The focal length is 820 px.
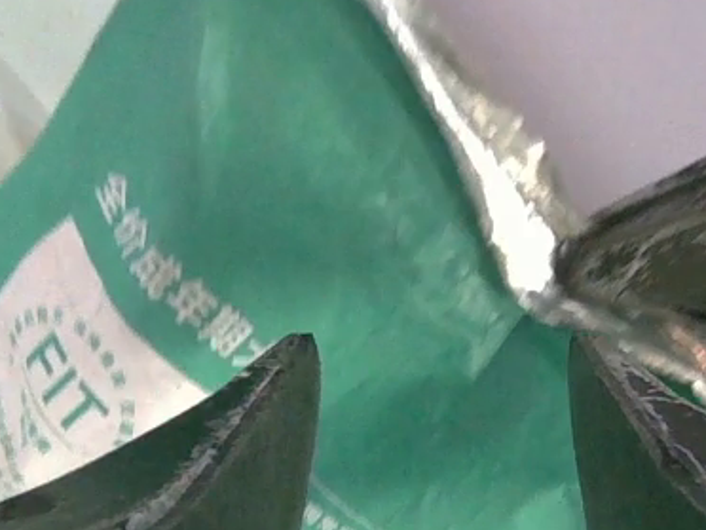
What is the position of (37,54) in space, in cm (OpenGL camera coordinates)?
(-18.7, 12.6, -50.9)

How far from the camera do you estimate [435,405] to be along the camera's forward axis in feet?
0.55

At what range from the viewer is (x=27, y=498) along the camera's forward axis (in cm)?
7.9

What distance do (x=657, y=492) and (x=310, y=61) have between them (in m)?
0.10

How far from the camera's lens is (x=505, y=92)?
30.67 inches

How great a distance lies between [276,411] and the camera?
4.17 inches

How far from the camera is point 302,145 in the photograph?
0.498 feet

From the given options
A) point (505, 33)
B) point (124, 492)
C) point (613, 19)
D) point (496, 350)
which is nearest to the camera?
point (124, 492)

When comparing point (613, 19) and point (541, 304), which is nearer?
point (541, 304)

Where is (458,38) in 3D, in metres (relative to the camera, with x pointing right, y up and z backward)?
(0.104, 0.220, -0.782)

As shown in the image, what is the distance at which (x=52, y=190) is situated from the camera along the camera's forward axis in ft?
0.57

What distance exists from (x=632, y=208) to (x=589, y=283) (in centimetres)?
1.9

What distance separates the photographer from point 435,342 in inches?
6.43

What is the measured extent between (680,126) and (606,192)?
0.10 meters

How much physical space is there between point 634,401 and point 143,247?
9.5 cm

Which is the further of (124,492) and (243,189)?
(243,189)

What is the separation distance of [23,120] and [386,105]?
1.302 feet

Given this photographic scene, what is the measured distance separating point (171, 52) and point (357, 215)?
0.150 feet

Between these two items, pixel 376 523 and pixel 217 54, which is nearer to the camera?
pixel 217 54

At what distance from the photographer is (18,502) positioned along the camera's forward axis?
0.258 ft

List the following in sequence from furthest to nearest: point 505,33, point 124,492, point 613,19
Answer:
point 505,33
point 613,19
point 124,492

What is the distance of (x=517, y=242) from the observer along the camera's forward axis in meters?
0.16

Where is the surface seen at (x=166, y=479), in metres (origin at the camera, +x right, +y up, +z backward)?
(-0.018, -0.021, -0.084)
